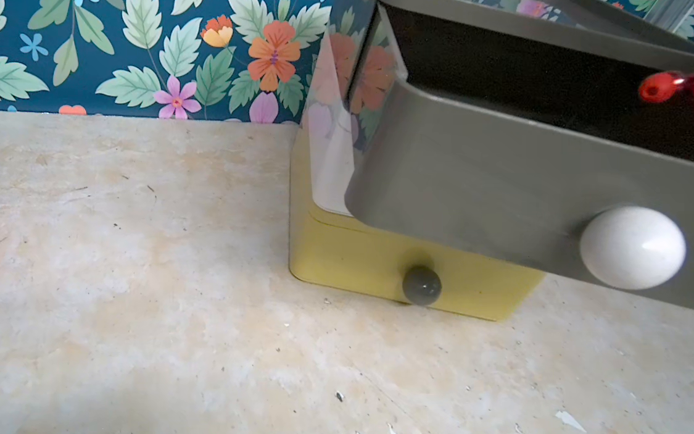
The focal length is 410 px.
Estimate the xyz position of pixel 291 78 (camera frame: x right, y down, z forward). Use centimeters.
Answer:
(-8.2, -17.8, 57.1)

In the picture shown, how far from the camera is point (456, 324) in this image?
38.9 centimetres

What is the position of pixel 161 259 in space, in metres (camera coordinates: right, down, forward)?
(-0.156, 0.034, 0.320)

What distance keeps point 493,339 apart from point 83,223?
0.37 meters

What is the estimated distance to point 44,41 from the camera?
40.7 cm

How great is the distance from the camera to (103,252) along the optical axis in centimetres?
30.4

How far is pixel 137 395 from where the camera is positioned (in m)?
0.23

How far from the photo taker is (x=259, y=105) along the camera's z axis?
57.3 cm

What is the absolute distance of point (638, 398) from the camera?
400 mm

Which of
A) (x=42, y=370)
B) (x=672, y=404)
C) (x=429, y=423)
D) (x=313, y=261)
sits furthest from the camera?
(x=672, y=404)

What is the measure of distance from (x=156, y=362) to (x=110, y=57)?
37.0cm

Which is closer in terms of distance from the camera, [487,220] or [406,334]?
[487,220]

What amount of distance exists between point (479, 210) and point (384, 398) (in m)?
0.17

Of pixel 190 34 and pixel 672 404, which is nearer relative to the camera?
pixel 672 404

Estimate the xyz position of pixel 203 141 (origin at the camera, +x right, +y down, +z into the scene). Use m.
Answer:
(-0.175, -0.085, 0.477)

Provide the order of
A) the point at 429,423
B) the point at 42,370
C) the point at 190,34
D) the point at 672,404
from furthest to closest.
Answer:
the point at 190,34, the point at 672,404, the point at 429,423, the point at 42,370

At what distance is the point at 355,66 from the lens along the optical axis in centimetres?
26.7

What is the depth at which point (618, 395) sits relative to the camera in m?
0.40

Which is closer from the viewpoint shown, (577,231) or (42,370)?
(577,231)

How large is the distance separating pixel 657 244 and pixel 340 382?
195 millimetres

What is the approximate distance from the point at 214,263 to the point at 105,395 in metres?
0.14

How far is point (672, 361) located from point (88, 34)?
66.5 cm

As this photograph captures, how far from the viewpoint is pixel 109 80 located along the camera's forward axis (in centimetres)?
46.1
